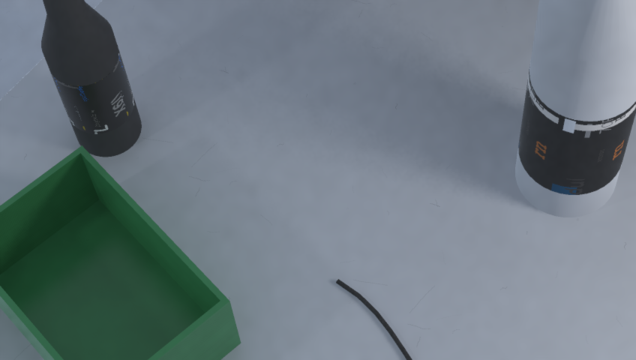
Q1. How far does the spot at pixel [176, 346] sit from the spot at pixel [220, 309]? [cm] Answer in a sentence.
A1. Taking depth into account, the spot at pixel [220, 309] and the spot at pixel [176, 346] are 4.4 centimeters apart.

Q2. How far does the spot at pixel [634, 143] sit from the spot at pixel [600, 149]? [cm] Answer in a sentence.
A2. Taking depth into account, the spot at pixel [600, 149] and the spot at pixel [634, 143] are 14.0 centimeters apart.

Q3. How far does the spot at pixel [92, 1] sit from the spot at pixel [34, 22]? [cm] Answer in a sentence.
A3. Taking depth into account, the spot at pixel [34, 22] and the spot at pixel [92, 1] are 9.9 centimeters apart.

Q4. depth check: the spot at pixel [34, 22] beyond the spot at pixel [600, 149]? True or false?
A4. true

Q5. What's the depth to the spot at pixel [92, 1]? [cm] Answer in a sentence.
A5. Measured from the camera, the spot at pixel [92, 1] is 221.2 centimeters away.

